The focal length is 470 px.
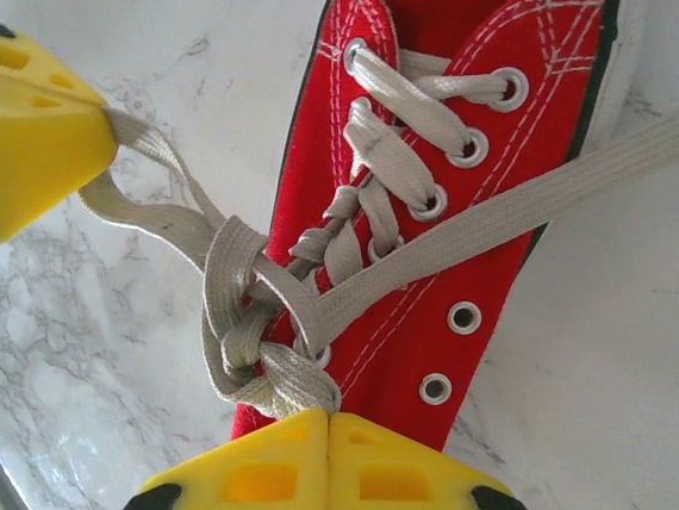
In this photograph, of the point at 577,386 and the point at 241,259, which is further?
the point at 577,386

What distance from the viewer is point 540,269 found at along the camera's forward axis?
0.142 meters

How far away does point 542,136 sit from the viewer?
0.358ft

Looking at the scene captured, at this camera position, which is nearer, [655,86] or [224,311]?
[224,311]

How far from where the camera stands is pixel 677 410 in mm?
125

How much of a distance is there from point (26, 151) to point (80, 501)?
0.217 meters

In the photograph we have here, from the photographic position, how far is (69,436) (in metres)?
0.247

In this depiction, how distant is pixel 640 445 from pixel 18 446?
12.36 inches

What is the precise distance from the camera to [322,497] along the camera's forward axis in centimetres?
6.2

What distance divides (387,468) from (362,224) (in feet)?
0.189

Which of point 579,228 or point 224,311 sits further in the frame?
point 579,228

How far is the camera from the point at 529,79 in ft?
0.352

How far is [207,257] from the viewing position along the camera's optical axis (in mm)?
99

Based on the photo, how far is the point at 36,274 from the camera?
26.4 centimetres

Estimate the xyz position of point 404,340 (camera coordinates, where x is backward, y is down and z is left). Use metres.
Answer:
(-0.116, 0.021, -0.016)

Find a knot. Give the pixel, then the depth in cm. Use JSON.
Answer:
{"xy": [249, 325], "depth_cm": 10.3}

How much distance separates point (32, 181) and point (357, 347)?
8.7 cm

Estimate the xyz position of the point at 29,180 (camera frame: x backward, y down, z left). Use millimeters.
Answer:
(-108, -18, 73)
